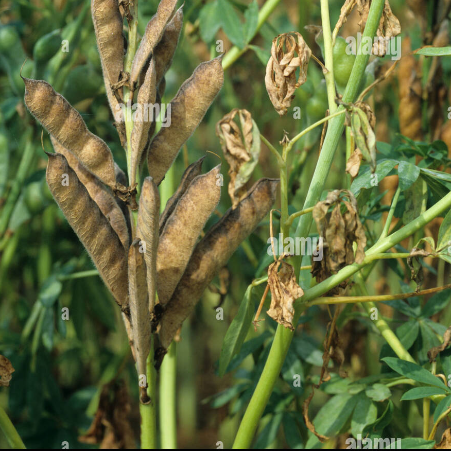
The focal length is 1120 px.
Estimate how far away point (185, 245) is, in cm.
52.2
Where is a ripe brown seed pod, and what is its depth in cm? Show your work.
Pixel: (214, 255)
Edges: (159, 337), (269, 180)
Apparent size = √((269 - 159)² + (337 - 180)²) = 192 px
Physical size ≈ 9.1 cm
Depth = focal length × physical size / apparent size = 1120 × 9.1 / 192 = 53.1 cm
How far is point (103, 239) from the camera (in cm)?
51.1
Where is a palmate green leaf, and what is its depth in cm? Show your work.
Pixel: (237, 330)
Edges: (220, 375), (253, 288)
Apparent size = √((253 - 220)² + (375 - 288)²) = 93 px
Physical size ≈ 4.5 cm
Depth = focal length × physical size / apparent size = 1120 × 4.5 / 93 = 54.2 cm
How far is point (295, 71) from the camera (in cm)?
50.4
